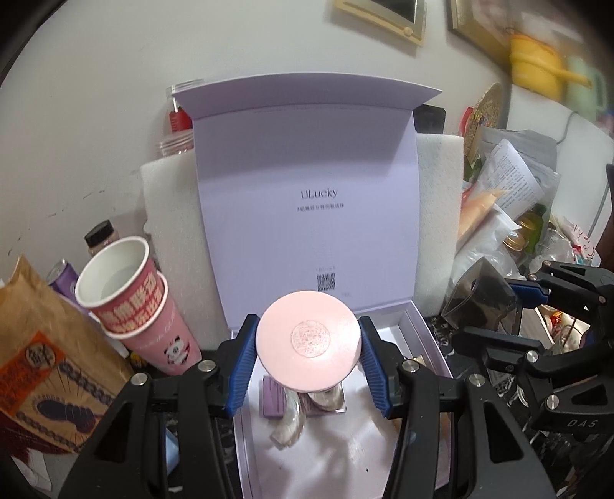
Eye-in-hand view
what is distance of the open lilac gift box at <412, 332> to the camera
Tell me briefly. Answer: Approximately 26.9 cm.
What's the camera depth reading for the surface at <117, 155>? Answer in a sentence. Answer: It's about 26.7 cm away.
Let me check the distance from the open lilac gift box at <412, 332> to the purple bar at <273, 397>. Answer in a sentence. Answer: I get 18.7 cm.
